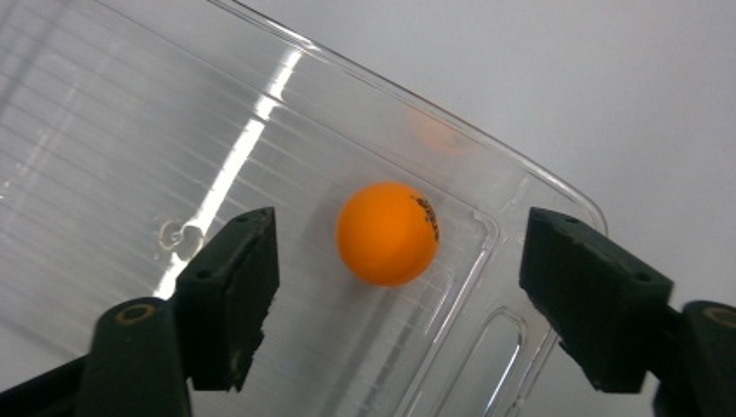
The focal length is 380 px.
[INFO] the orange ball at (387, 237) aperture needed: 39 mm
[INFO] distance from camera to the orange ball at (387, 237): 135 mm
